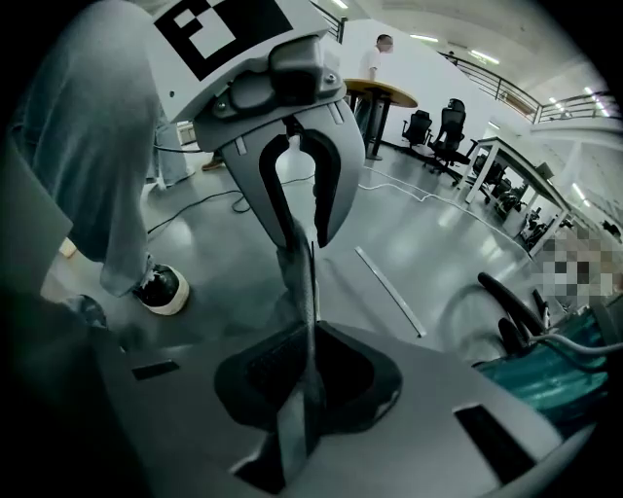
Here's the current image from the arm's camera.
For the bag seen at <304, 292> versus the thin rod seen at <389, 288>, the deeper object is the thin rod.
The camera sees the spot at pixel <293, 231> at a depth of 12 centimetres.
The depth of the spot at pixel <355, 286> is 35 centimetres.
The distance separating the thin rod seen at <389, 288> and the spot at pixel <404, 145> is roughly 392 centimetres.
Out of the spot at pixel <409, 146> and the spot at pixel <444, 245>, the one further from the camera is the spot at pixel <409, 146>.
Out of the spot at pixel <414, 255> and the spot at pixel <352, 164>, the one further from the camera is the spot at pixel <414, 255>.
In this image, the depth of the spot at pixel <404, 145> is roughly 265 centimetres.
